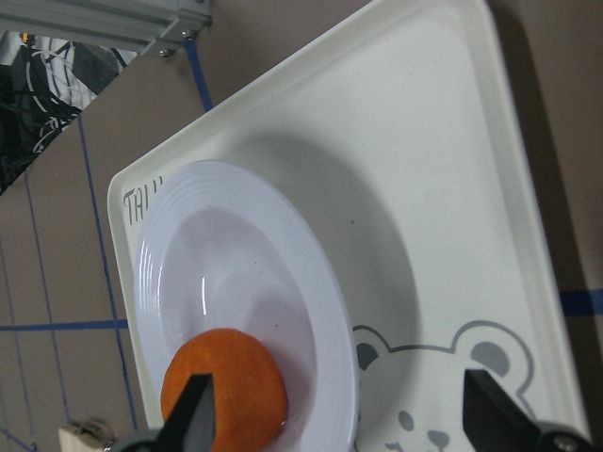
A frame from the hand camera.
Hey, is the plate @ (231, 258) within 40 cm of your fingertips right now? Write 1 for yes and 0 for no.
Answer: 1
